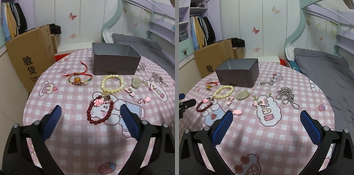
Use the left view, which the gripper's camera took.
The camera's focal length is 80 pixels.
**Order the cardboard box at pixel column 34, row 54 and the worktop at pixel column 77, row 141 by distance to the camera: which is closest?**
The worktop.

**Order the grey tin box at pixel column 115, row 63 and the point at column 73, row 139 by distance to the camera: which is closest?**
The point at column 73, row 139.

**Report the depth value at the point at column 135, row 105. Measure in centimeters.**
Approx. 17.0 cm.

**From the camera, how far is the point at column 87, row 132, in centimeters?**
Approx. 13.7 cm.

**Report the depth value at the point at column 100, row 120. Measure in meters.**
Approx. 0.150 m.

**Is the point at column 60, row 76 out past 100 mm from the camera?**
Yes.

